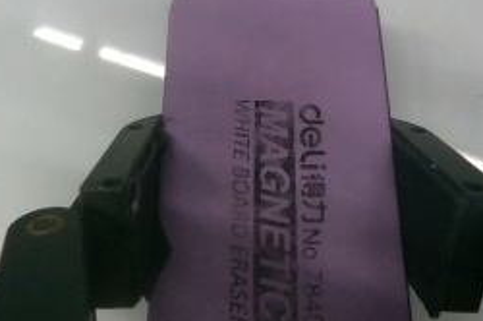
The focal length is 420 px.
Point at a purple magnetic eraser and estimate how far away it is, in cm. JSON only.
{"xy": [283, 283], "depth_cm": 7.8}
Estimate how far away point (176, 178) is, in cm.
8.5
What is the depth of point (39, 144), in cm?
12.4
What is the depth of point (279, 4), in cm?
9.3
